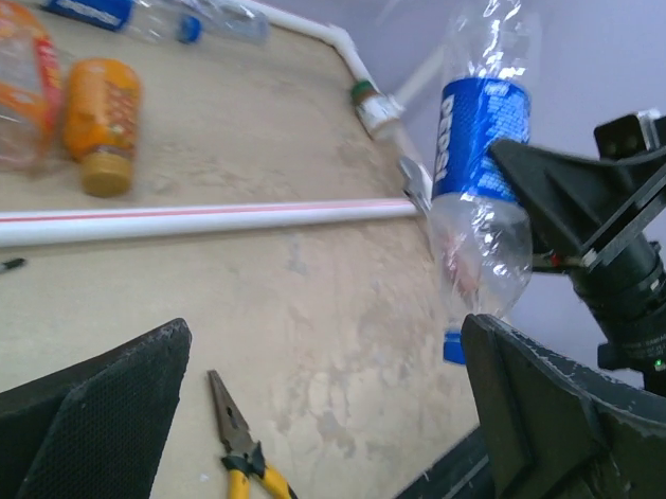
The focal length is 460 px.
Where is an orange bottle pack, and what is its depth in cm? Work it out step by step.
Position in the image: (105, 85)
Edge pixels: (93, 194), (108, 60)
Span in the image = √((108 − 93)² + (194 − 60)²) = 135 px
Physical span ≈ 12.1 cm
Depth = focal length × physical span / span in the image = 460 × 12.1 / 135 = 41.2 cm
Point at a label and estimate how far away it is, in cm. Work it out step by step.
Position in the image: (486, 104)
Edge pixels: (477, 195), (488, 79)
Span in the image = √((488 − 477)² + (195 − 79)²) = 117 px
Physical span ≈ 7.1 cm
Depth = focal length × physical span / span in the image = 460 × 7.1 / 117 = 27.9 cm
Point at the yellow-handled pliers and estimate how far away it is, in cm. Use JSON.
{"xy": [246, 464], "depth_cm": 34.4}
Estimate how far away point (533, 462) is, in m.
0.098
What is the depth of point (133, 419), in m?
0.106
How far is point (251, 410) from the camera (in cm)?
37.9
